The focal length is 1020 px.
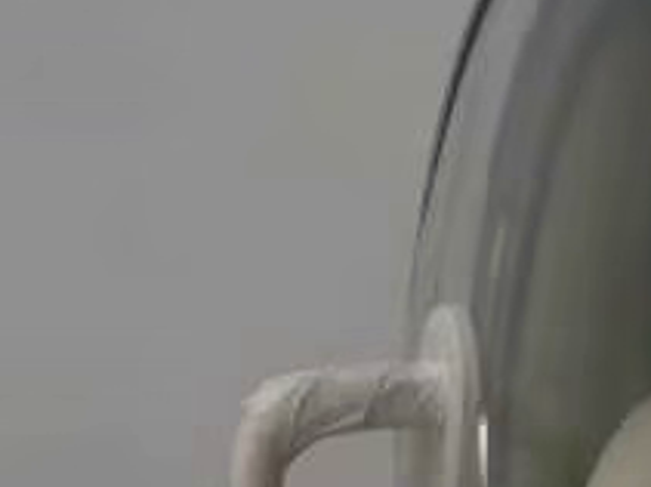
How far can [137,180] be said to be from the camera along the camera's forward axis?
0.538 metres

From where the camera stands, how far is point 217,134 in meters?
0.546

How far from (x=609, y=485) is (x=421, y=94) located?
322 millimetres

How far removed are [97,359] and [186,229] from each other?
0.084m

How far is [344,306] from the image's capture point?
21.67 inches

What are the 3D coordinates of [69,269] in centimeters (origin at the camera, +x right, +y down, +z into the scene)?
(-13.7, 1.4, 53.0)

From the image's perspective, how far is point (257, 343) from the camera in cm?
54.2

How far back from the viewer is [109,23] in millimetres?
541

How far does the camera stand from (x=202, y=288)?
540mm

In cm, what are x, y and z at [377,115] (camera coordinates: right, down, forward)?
(2.6, -6.7, 55.9)

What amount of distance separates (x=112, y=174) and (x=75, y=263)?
51 millimetres

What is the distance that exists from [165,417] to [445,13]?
0.857ft

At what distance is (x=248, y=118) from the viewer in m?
0.549

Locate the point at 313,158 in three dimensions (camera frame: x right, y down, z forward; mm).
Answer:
(-8, -44, 553)

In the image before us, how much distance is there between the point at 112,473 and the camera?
0.525 meters

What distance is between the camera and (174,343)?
535 millimetres
